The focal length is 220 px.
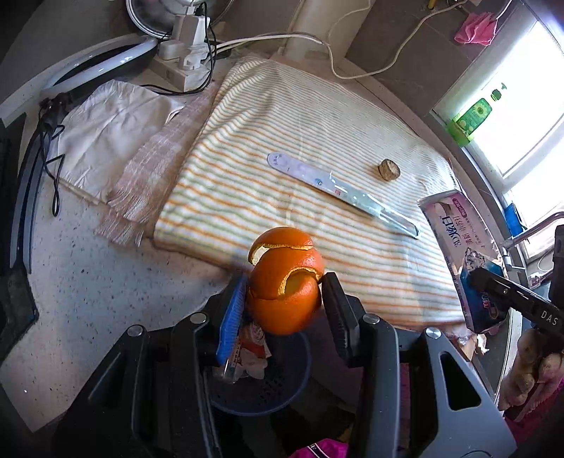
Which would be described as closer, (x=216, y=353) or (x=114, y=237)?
(x=216, y=353)

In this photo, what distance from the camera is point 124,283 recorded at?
133 millimetres

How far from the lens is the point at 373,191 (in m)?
0.28

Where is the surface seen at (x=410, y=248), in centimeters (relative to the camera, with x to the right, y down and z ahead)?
(16.1, 3.1, 24.0)

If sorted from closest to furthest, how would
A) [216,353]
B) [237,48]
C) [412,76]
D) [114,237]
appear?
[216,353] → [114,237] → [237,48] → [412,76]

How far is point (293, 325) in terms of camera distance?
9.6 centimetres

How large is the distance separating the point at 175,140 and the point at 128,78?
0.21 metres

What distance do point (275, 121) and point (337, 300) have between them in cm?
25.0

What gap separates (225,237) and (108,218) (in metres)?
0.11

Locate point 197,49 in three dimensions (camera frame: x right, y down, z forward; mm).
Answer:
(-133, -273, 235)

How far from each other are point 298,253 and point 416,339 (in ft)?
0.23

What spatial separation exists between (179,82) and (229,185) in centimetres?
22.1

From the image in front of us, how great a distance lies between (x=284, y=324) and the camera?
3.75 inches

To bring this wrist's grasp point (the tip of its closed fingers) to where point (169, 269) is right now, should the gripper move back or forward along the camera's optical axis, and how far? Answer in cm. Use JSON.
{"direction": "forward", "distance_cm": 2.5}

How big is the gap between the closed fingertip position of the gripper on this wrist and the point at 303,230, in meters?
0.08

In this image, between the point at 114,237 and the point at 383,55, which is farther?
the point at 383,55

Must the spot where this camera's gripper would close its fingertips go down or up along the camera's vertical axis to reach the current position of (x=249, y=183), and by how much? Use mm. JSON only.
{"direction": "up", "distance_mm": 74}

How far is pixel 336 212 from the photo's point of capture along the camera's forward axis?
231 millimetres

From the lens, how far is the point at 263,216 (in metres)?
0.19

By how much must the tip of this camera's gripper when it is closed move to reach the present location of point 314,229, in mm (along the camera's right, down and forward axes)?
(32, -30, 80)

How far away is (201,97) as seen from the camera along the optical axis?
0.841ft

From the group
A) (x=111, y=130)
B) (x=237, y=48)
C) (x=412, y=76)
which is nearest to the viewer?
(x=111, y=130)

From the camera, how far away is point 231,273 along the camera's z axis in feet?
0.58

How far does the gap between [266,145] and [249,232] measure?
0.12 meters

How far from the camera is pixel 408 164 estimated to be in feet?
1.21

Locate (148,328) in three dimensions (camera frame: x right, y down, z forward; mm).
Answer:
(-104, 80, 129)
